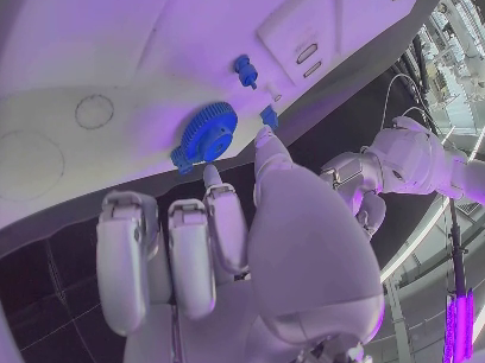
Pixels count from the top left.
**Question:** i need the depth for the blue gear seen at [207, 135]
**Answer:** approx. 14 centimeters

